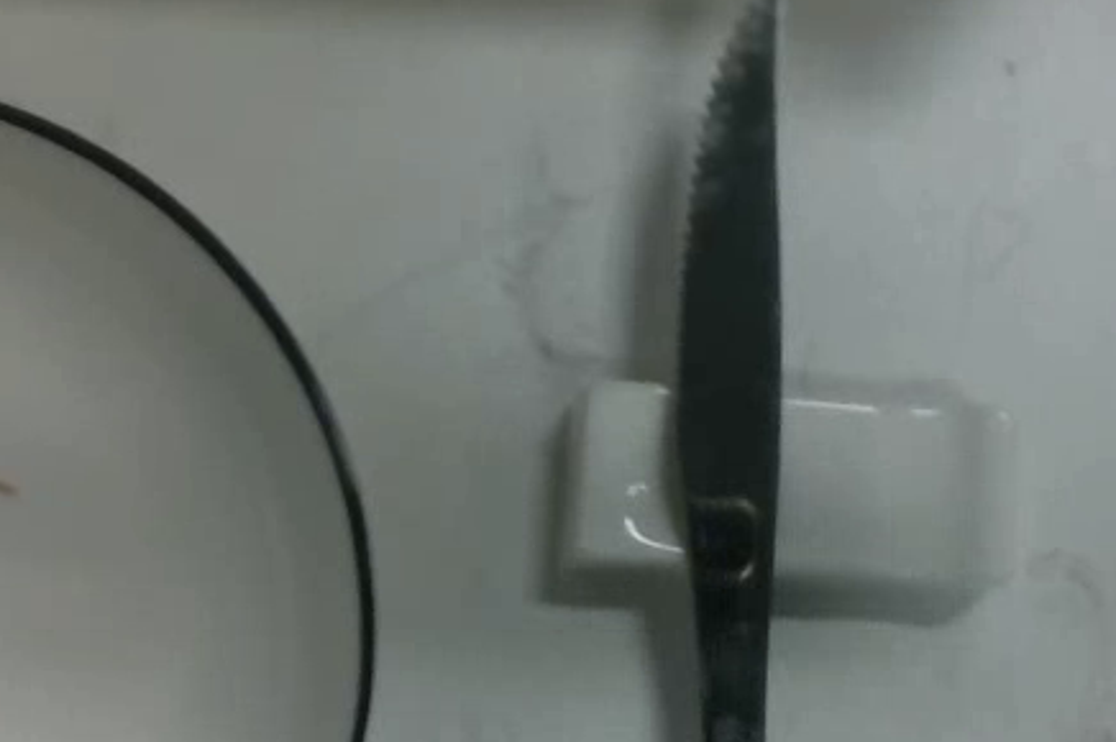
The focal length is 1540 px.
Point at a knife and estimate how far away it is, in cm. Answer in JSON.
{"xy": [728, 400], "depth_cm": 24.8}
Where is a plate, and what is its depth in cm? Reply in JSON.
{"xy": [16, 597], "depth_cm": 26.2}
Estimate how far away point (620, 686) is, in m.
0.264
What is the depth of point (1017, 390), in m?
0.270
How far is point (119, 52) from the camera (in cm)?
27.5
